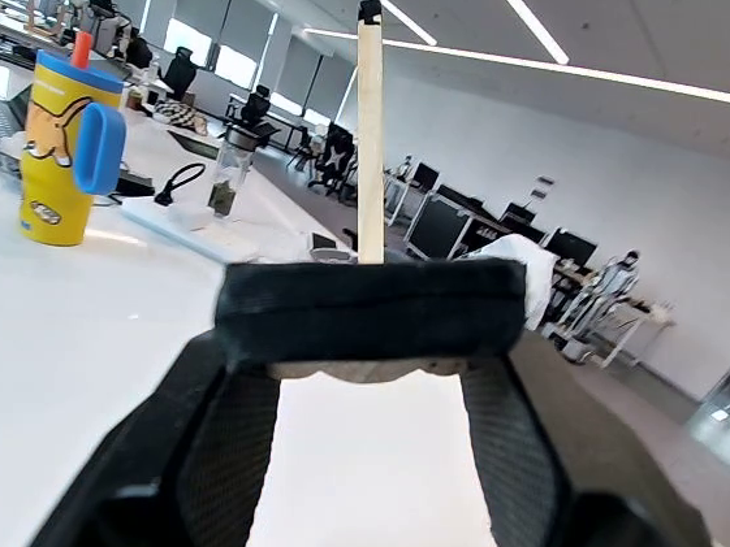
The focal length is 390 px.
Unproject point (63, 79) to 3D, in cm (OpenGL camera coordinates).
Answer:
(-32.2, 20.6, -43.3)

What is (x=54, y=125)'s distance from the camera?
1.476 ft

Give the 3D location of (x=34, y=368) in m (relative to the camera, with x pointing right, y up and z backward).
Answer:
(-0.266, -0.077, -0.313)

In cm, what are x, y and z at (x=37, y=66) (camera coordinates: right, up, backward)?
(-35.1, 22.1, -43.3)

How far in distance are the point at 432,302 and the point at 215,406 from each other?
38 mm

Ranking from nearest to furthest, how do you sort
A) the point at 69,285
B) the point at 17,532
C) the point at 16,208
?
the point at 17,532
the point at 69,285
the point at 16,208

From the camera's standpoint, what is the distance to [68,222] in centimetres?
49.9

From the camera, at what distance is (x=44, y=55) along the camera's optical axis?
42.6 centimetres

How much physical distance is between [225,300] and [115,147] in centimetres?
48.9

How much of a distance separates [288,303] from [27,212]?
586mm

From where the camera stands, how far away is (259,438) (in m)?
0.078

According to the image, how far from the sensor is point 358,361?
0.196 feet

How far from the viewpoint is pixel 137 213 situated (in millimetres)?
663

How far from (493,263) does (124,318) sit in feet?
1.505

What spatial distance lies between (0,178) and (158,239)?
0.775 feet

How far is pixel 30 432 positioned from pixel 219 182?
68.7 centimetres

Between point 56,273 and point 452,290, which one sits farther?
point 56,273

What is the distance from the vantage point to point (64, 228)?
49.9cm

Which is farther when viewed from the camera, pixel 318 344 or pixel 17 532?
pixel 17 532

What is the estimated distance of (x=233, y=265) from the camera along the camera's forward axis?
6.2 centimetres

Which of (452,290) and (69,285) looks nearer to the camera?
(452,290)

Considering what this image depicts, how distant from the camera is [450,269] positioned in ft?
0.195

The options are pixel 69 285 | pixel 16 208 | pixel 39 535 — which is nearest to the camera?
pixel 39 535
